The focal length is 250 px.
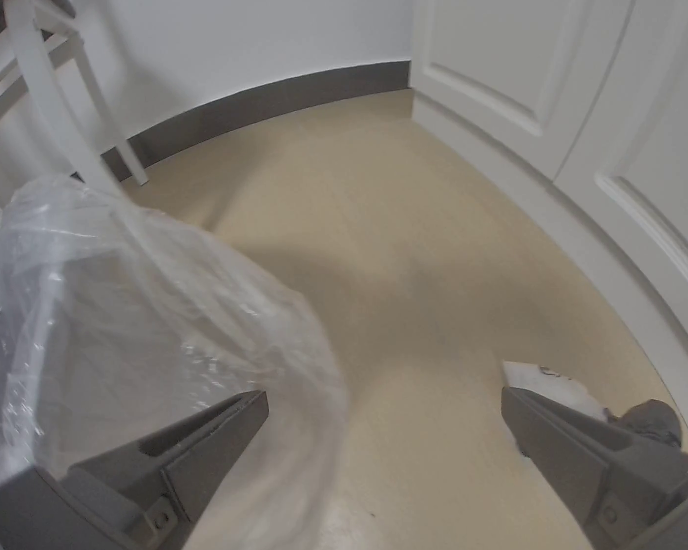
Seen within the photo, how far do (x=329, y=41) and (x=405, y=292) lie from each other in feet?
2.162

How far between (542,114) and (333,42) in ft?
1.824

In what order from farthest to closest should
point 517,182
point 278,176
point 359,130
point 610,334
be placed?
point 359,130
point 278,176
point 517,182
point 610,334

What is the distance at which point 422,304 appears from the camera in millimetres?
303

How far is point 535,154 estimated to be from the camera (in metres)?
0.284

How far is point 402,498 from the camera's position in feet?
0.639

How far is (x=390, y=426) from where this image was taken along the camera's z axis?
0.772ft

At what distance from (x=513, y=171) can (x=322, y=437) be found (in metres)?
0.472

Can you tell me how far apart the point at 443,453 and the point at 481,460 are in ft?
0.134

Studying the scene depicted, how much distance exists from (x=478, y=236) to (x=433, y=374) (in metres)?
0.219

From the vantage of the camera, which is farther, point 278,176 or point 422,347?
point 278,176

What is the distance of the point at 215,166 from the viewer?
52.0 centimetres

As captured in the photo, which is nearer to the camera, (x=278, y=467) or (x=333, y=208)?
(x=278, y=467)

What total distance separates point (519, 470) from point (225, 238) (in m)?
0.497

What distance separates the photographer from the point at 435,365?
262 mm

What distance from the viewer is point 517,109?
0.906 feet

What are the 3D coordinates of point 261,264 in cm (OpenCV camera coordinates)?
(-11.8, -1.5, 36.2)

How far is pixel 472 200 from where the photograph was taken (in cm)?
39.0

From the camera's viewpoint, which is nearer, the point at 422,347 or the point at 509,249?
the point at 422,347

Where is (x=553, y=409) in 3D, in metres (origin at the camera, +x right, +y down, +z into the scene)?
(0.065, 0.044, 0.059)

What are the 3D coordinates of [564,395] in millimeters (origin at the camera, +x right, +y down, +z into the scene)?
(197, 114, 167)

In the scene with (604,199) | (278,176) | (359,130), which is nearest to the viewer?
(604,199)

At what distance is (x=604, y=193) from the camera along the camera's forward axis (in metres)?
0.203
